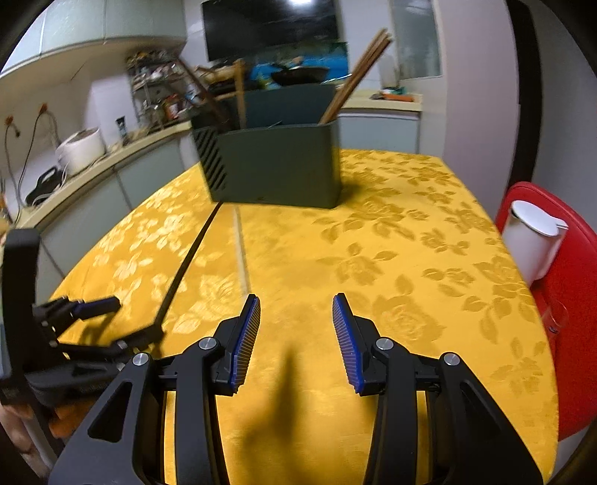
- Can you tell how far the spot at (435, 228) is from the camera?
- 245 mm
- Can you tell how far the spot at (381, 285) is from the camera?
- 191 mm
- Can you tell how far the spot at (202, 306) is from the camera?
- 194 mm
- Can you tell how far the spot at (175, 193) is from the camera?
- 436 mm
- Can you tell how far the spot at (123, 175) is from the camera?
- 732 mm
